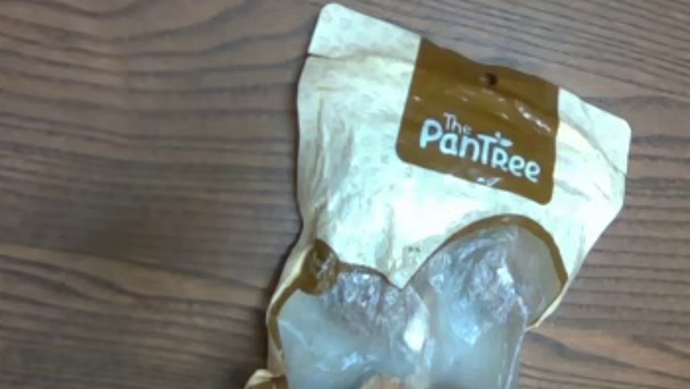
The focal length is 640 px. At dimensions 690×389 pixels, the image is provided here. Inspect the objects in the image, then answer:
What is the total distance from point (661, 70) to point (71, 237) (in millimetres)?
280

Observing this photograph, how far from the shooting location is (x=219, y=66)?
0.289 meters

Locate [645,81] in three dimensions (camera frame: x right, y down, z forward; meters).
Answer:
(0.148, -0.056, 0.302)

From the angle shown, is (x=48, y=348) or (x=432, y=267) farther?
(x=48, y=348)

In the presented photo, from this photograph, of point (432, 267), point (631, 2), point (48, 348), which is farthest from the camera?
point (631, 2)

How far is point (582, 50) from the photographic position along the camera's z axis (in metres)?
0.301

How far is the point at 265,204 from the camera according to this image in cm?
28.8

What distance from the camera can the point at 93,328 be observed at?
0.922 ft

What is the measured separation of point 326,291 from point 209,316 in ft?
0.187

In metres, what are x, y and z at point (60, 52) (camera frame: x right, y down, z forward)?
(-0.113, -0.056, 0.284)

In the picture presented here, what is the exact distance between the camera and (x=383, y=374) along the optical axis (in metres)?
0.265

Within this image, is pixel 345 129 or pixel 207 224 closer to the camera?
pixel 345 129

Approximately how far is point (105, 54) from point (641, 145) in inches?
9.64

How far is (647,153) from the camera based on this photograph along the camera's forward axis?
301 mm

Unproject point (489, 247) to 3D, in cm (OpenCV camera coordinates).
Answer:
(5.9, 2.1, 25.2)

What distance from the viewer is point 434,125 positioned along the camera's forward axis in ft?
0.867

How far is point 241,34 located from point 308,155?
0.206 feet

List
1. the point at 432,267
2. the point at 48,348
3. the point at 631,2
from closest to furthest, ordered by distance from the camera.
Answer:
the point at 432,267, the point at 48,348, the point at 631,2

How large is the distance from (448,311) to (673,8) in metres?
0.192

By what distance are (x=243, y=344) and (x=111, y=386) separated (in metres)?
0.056

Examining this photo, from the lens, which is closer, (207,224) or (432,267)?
(432,267)

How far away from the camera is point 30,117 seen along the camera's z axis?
0.283m

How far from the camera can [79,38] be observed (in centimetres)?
28.5
